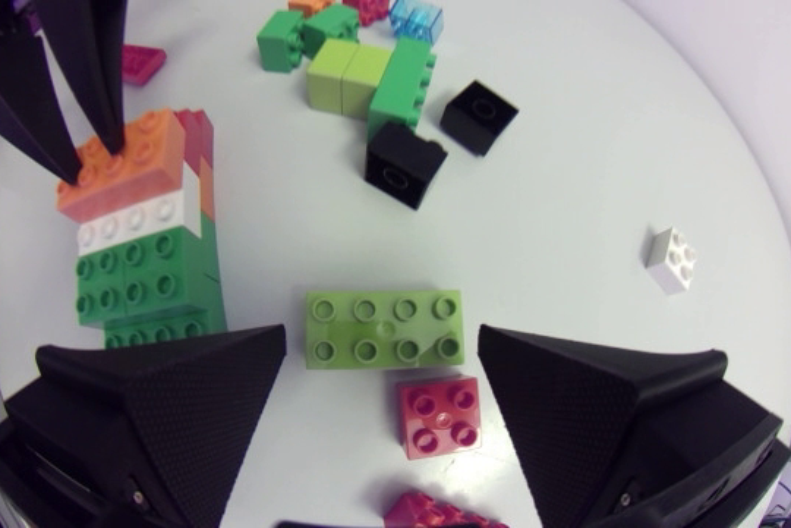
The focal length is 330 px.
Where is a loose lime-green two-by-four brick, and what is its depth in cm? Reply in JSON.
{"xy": [383, 317], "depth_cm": 12.8}
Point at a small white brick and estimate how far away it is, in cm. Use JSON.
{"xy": [674, 260], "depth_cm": 15.2}
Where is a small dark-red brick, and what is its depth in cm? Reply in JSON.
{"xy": [440, 415], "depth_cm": 11.8}
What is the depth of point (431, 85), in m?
0.192
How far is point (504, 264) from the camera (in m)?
0.160
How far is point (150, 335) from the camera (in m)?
0.107
